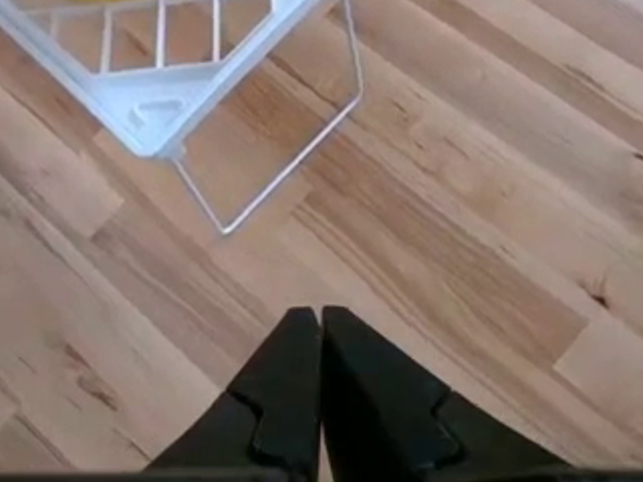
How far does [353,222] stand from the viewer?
398 mm

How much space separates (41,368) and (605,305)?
1.083ft

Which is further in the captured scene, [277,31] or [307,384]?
[277,31]

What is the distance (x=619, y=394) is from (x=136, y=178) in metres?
0.308

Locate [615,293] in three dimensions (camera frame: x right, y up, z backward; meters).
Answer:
(0.161, -0.029, -0.378)

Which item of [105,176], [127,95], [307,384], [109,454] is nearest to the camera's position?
[307,384]

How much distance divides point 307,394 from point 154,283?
1.112ft

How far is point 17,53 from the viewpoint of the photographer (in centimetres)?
44.3

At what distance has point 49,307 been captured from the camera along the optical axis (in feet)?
1.302

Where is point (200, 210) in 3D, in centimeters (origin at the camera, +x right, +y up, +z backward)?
(-7.7, 1.9, -40.6)

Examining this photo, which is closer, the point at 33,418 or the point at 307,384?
the point at 307,384

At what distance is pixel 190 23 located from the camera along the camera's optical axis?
0.436 meters

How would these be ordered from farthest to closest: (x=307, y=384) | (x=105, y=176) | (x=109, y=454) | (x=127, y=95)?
(x=105, y=176) > (x=109, y=454) > (x=127, y=95) > (x=307, y=384)

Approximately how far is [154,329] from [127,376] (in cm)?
3.1

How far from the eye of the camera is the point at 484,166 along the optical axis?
0.401 meters

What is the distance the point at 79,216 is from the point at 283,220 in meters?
0.133

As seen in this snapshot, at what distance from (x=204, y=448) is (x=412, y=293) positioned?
33.0 centimetres

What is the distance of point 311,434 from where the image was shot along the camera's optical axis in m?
0.065

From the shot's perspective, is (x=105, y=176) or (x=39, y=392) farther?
(x=105, y=176)

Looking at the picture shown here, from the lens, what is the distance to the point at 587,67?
41.1 centimetres

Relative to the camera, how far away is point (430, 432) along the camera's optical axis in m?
0.066

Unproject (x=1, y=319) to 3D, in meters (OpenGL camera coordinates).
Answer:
(-0.203, -0.050, -0.397)

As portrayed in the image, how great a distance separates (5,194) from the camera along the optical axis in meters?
0.418
